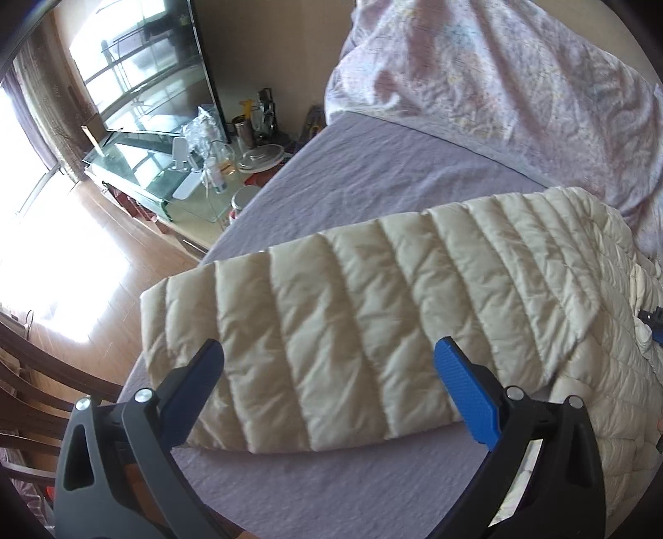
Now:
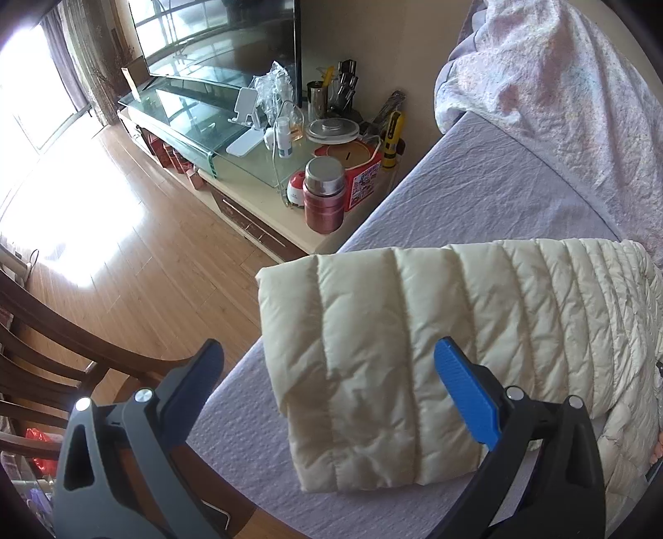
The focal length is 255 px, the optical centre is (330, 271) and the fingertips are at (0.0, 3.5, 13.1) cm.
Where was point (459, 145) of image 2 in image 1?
[316, 151]
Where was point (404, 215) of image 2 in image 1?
[245, 229]
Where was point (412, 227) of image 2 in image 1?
[248, 238]
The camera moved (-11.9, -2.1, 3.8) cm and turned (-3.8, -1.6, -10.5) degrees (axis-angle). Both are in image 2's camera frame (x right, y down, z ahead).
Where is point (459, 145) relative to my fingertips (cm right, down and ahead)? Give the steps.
Same point in image 1: (316, 151)
Lens distortion: too large to triangulate
Depth by eye ≈ 22.2 cm
Right of the camera ≈ 13.7 cm
Down from the camera ≈ -13.4 cm
Offset = (right, down, depth) - fingertips = (13.7, -13.4, 22.2) - (0.0, 3.5, 13.1) = (13.7, -16.9, 9.1) cm
Between the fingers? no
